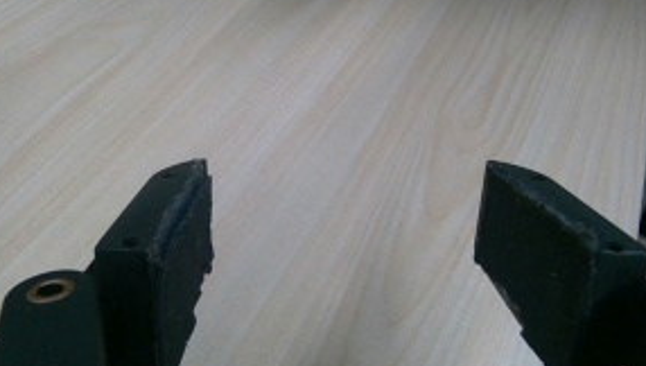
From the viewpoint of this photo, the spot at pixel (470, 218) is 186 millimetres away.
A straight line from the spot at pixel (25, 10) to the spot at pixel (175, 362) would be 236 millimetres long.
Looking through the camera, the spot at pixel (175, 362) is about 77 millimetres away.
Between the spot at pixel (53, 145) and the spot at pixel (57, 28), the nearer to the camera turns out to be the spot at pixel (53, 145).
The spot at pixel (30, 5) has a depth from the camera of 241 millimetres.
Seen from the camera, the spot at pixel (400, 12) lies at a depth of 258 millimetres.
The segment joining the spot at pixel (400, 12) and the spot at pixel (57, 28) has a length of 174 millimetres.
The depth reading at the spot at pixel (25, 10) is 238 millimetres.
